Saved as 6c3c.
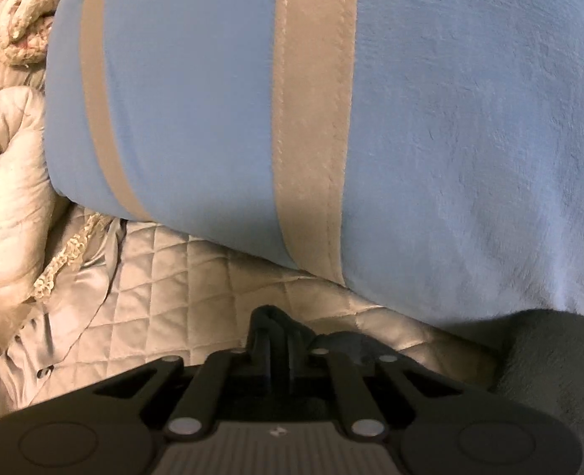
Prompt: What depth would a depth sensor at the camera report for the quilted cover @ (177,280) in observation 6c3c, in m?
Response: around 0.267 meters

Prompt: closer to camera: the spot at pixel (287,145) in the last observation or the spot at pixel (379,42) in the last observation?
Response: the spot at pixel (379,42) in the last observation

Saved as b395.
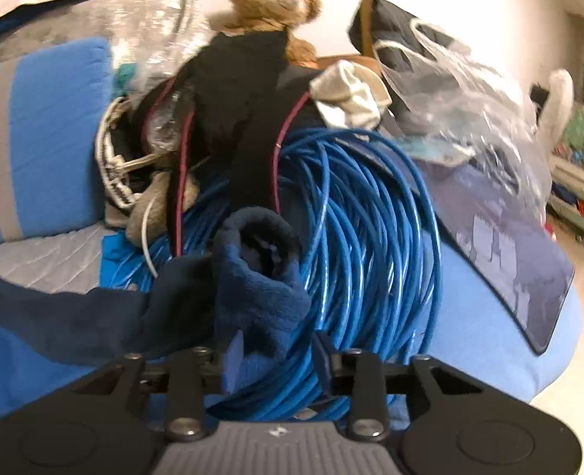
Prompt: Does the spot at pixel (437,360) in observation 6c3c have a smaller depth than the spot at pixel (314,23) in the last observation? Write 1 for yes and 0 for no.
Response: 1

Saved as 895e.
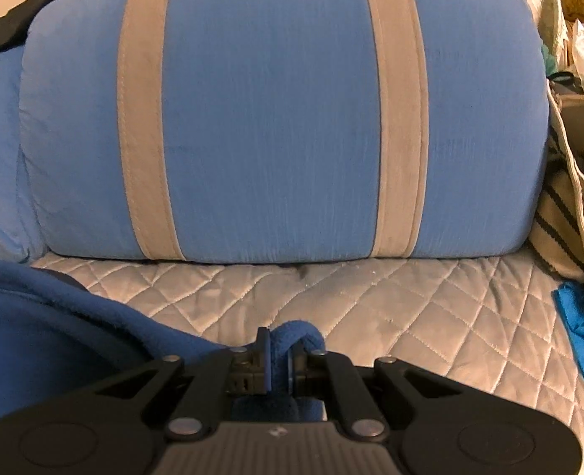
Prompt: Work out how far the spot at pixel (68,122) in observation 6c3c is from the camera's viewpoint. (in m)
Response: around 0.227 meters

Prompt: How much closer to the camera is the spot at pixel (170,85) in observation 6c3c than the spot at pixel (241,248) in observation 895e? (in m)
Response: 0.116 meters

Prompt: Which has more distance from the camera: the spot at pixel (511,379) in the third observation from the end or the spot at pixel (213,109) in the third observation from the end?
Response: the spot at pixel (213,109) in the third observation from the end

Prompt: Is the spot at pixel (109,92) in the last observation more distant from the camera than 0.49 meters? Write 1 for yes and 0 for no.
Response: 0

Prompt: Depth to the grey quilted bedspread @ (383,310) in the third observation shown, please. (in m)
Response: around 0.229 meters

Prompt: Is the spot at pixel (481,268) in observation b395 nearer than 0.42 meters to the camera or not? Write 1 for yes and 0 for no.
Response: 1

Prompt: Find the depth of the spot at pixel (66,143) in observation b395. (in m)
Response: around 0.379 meters

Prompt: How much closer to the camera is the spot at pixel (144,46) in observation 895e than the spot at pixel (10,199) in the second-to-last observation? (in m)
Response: 0.142 meters

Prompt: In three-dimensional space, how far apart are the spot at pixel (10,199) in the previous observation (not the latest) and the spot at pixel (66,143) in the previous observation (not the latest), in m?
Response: around 0.131 meters

